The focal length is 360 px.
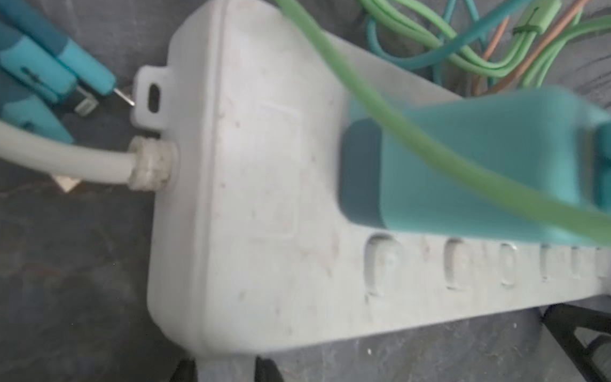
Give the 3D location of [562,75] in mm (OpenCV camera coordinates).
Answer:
(198, -88, 334)

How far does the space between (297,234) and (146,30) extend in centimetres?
6.7

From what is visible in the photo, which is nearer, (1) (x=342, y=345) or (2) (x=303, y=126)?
(2) (x=303, y=126)

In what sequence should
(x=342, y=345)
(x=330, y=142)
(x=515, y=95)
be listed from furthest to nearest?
(x=342, y=345), (x=330, y=142), (x=515, y=95)

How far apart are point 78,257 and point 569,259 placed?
0.775 ft

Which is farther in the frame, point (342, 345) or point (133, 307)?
point (342, 345)

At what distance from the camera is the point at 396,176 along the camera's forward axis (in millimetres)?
87

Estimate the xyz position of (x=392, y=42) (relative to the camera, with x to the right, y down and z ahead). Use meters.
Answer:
(0.038, -0.064, 0.173)

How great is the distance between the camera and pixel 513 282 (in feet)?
0.573

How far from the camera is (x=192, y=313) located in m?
0.072

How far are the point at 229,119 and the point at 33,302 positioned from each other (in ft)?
0.197

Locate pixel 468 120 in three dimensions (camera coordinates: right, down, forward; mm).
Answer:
(30, -13, 76)

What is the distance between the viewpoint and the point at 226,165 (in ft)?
0.245

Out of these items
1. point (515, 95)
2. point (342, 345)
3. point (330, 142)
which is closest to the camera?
point (515, 95)

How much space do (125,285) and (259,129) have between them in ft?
0.170

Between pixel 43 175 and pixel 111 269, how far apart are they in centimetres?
2.8

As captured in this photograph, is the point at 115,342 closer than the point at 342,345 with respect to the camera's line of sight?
Yes

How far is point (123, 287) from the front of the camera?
8.7 cm

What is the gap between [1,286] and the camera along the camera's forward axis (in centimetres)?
6.8

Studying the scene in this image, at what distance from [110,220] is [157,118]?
0.028 m

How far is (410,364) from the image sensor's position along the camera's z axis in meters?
0.176

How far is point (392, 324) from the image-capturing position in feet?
0.384

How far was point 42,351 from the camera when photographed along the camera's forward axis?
7.4 centimetres
